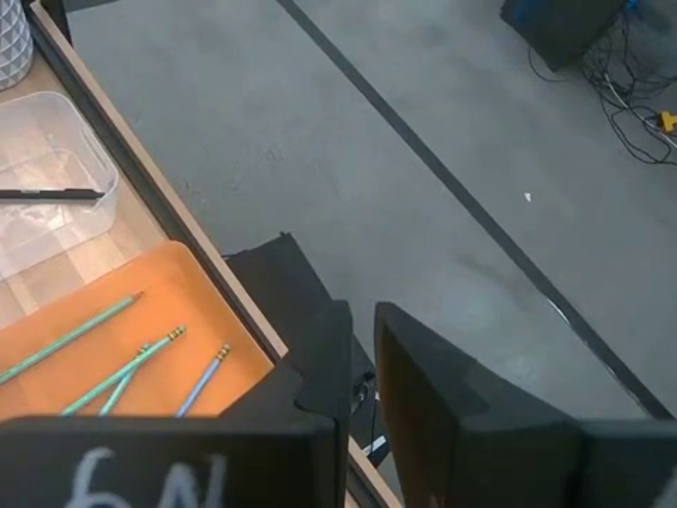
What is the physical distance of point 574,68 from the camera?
2465 millimetres

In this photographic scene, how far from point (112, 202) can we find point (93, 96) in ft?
0.515

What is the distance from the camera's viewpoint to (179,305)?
47.5 centimetres

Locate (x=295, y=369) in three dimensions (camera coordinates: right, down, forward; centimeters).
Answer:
(-0.7, 1.8, 7.0)

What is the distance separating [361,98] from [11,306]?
1.676m

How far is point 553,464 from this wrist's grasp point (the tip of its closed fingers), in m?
0.069

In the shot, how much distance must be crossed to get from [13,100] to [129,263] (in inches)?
10.10

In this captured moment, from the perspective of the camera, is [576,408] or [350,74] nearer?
[576,408]

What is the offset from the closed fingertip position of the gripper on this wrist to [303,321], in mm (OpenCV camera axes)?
(-71, 111, 770)

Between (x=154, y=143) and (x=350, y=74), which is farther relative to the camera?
(x=350, y=74)

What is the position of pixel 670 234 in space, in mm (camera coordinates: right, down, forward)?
(1486, -86, 2128)

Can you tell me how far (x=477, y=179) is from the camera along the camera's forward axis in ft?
6.234

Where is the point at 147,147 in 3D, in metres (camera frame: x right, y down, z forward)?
(-0.643, -0.358, 1.487)

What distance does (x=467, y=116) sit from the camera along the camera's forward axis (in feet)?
6.715

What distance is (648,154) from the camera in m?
2.338

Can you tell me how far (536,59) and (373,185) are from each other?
134.0 centimetres

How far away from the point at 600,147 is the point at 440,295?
1280 mm

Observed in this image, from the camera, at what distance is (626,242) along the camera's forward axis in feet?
6.619

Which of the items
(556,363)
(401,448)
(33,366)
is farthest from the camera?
(556,363)

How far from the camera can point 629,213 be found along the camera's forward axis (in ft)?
6.908

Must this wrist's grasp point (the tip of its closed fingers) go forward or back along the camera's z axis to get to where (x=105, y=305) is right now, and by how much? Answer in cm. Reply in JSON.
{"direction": "forward", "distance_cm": 34.2}

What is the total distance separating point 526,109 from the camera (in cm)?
219.4

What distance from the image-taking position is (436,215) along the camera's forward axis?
1751 mm

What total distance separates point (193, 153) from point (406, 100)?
94.9 cm

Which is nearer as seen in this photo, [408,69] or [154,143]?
[154,143]

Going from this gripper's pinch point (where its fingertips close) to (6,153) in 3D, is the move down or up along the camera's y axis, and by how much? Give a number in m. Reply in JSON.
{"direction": "up", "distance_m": 0.131}

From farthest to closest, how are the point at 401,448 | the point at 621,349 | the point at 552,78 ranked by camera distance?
the point at 552,78 → the point at 621,349 → the point at 401,448
